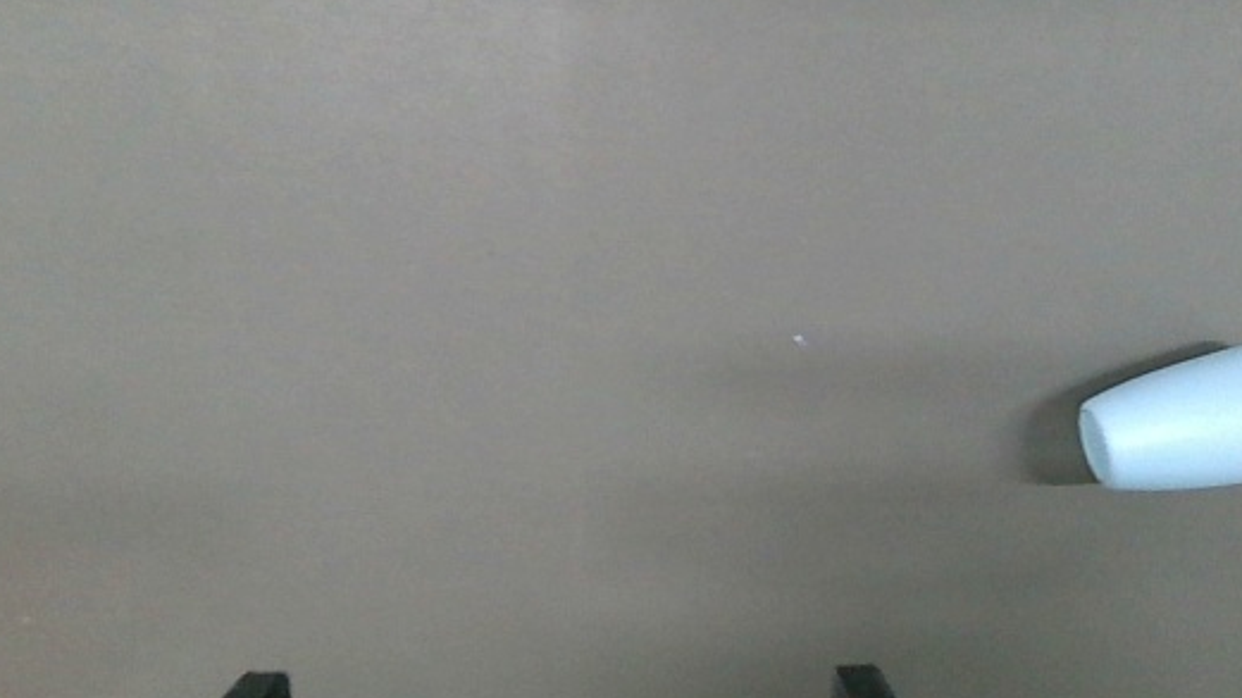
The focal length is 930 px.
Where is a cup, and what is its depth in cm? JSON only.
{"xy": [1207, 420], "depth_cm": 50.3}
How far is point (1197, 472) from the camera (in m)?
0.511
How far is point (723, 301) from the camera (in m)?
0.552
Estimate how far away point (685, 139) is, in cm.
52.9
